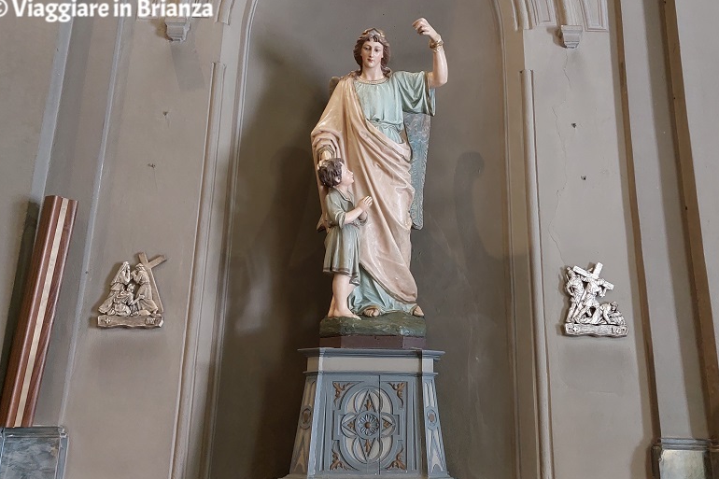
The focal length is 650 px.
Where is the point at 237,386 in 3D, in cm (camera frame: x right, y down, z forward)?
(-79, 95, 417)

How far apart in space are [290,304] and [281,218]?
62 cm

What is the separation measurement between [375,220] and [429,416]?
1.19m

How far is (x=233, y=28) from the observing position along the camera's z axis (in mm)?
4591

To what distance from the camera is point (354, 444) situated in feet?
11.0

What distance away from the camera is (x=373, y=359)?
137 inches

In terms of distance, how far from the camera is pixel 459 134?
4684 mm

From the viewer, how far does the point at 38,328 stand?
356 centimetres

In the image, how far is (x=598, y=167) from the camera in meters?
4.17

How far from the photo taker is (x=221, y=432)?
407 centimetres

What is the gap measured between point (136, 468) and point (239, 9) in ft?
10.2

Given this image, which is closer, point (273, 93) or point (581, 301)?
point (581, 301)

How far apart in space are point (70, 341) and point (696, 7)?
14.7 feet

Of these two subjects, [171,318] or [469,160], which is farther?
[469,160]

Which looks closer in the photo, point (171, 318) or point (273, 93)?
point (171, 318)

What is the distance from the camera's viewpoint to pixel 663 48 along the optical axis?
4.35 m

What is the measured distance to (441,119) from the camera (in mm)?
4786

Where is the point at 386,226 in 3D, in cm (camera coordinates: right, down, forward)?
(16, -8, 389)

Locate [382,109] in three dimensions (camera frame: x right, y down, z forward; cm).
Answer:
(14, -81, 405)

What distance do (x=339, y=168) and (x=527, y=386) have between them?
1.72m

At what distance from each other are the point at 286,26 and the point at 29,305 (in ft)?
8.90
